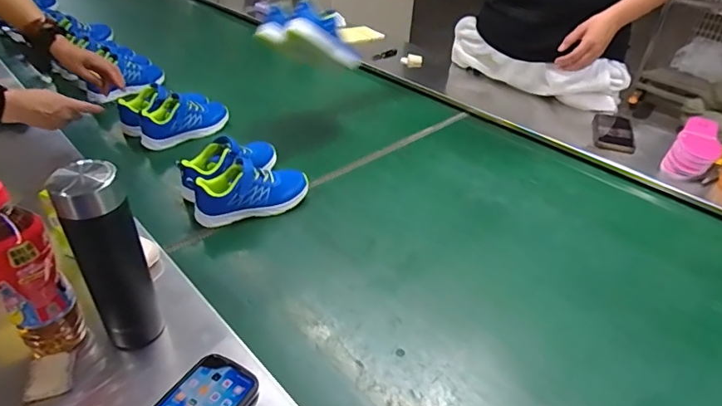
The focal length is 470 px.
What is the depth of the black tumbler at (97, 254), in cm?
51.8
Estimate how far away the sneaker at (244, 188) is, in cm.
80.4
